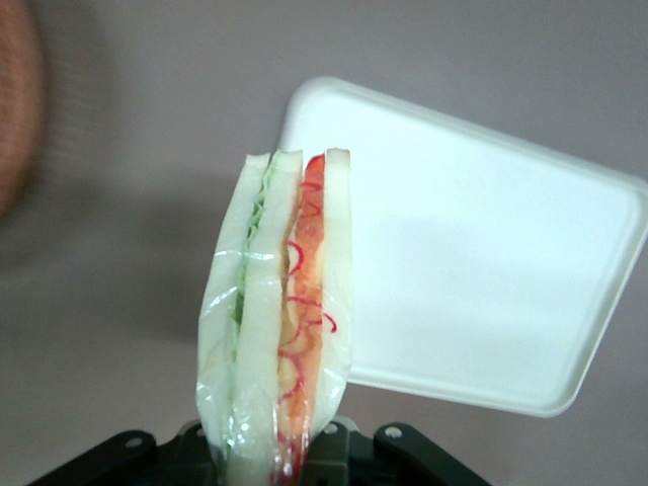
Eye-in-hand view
- What's the distance from my viewpoint to the surface at column 490, row 140 (cm)? Answer in a sentence.
- In camera coordinates, the surface at column 490, row 140 has a depth of 36.6 cm.
- Order the surface at column 144, row 240 and the surface at column 470, row 414 by distance to the camera: which is closest? Answer in a sentence.
- In the comparison between the surface at column 144, row 240 and the surface at column 470, row 414, the closer to the camera is the surface at column 144, row 240.
- Compute the norm of the vector from the surface at column 144, row 240 to the surface at column 348, row 44. Measure in cm. Answer in a sentence.
- The vector from the surface at column 144, row 240 to the surface at column 348, row 44 has a length of 24.6 cm.
- The surface at column 501, row 178 closer than 20 cm to the lens? (yes/no)
- No.
- For this image, determine the depth of the surface at column 1, row 155. Measure in cm. Answer in a sentence.
- The surface at column 1, row 155 lies at roughly 27.4 cm from the camera.
